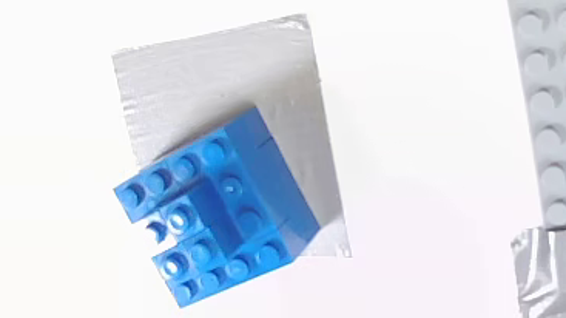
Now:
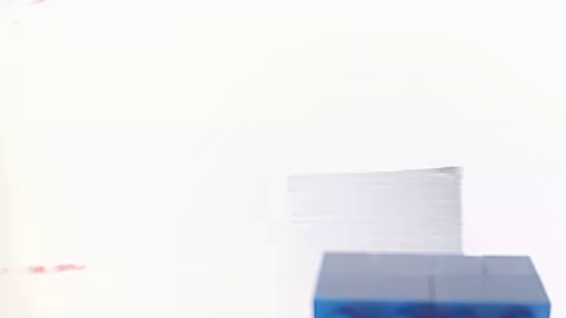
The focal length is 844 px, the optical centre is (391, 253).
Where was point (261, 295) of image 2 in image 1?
[104, 202]
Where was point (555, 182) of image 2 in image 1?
[428, 15]
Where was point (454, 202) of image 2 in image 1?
[305, 56]
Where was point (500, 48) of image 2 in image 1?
out of view
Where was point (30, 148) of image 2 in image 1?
out of view
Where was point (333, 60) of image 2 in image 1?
out of view
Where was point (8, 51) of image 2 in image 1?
out of view
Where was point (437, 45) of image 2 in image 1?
out of view
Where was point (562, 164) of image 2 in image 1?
out of view
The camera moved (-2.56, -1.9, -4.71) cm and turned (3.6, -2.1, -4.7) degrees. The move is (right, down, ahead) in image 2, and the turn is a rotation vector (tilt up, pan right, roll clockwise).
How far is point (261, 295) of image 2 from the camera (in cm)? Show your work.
Match in image 1: (104, 202)
Lens distortion: too large to triangulate
Estimated depth ≈ 25.4 cm
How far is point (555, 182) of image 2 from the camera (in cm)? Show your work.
Match in image 1: (428, 15)
Lens distortion: too large to triangulate
Estimated depth ≈ 21.5 cm
